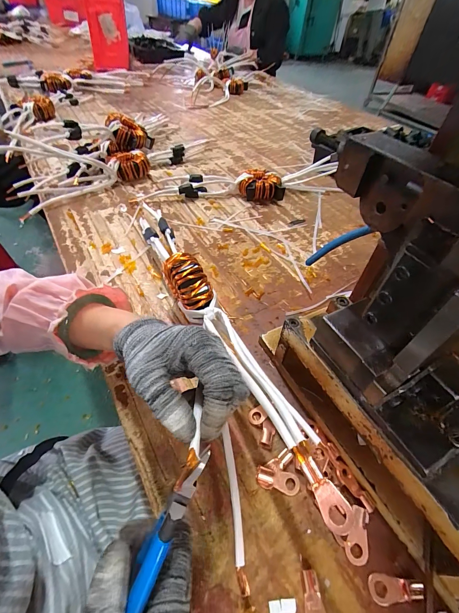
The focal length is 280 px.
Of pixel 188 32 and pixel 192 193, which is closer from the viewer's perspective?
pixel 192 193

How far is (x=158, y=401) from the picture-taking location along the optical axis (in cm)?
19.7

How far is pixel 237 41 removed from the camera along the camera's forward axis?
1.372 m

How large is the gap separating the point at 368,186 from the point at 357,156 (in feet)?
0.076

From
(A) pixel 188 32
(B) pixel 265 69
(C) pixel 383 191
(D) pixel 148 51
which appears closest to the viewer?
(C) pixel 383 191

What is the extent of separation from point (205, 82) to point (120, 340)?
1.228 meters

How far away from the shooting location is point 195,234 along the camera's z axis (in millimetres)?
537

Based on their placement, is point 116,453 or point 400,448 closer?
point 400,448

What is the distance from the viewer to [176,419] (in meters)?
0.193

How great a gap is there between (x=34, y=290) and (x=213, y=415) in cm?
22.3

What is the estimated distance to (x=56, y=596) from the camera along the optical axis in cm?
25.3

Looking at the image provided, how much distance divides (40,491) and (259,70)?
151.6 cm

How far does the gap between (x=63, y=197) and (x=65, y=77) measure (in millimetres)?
820

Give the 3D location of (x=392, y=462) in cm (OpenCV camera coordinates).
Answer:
(13.1, 12.5, 22.7)

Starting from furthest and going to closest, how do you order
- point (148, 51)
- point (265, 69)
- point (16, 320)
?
1. point (148, 51)
2. point (265, 69)
3. point (16, 320)

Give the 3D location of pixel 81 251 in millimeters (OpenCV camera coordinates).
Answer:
(-251, -94, 480)

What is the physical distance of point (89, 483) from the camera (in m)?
0.344

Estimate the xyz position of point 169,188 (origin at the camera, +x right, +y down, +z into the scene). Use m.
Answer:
(-0.129, -0.255, 0.612)

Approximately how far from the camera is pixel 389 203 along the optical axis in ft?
0.681

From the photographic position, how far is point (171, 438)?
298 millimetres

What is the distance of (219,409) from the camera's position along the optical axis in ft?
0.636

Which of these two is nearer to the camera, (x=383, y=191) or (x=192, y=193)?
(x=383, y=191)

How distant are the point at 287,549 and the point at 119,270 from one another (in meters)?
0.410
